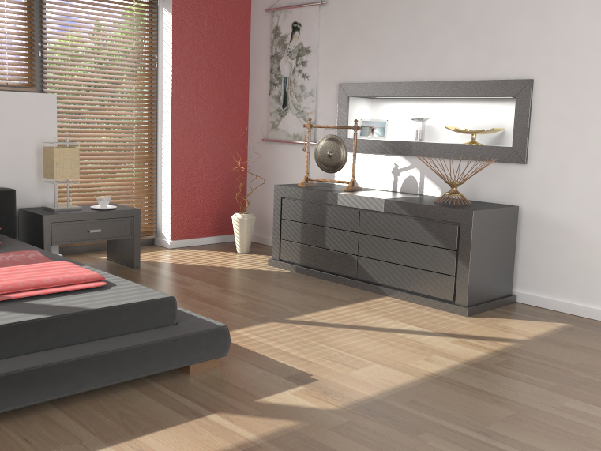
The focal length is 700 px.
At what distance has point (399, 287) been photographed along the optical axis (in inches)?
172

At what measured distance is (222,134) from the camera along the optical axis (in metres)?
6.01

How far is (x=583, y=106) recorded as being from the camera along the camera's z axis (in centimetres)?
400

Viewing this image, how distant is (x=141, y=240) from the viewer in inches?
230

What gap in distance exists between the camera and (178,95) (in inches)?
223

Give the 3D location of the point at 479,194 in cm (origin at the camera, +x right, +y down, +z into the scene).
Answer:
(116, -20, 454)

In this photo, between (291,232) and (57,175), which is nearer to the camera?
(57,175)

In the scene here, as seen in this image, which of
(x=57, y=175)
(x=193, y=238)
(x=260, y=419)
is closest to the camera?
(x=260, y=419)

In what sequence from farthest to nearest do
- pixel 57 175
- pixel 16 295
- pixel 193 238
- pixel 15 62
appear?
pixel 193 238 → pixel 15 62 → pixel 57 175 → pixel 16 295

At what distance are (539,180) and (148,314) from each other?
2.54 meters

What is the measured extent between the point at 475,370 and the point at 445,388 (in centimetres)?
29

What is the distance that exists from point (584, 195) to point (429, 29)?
1545mm

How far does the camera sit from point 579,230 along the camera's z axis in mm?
4076

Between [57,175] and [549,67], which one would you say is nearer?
[549,67]

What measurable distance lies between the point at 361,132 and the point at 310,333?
220cm

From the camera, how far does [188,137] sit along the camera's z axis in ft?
19.0

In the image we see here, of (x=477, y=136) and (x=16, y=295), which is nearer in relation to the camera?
(x=16, y=295)

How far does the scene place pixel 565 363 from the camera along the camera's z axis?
3243mm

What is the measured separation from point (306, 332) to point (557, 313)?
5.21 ft

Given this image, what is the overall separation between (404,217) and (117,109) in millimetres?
2551

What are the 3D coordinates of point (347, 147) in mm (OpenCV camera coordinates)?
(360, -594, 5322)

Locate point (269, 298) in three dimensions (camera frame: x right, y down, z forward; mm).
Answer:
(-186, 445, 4243)

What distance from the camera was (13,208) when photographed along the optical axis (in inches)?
180
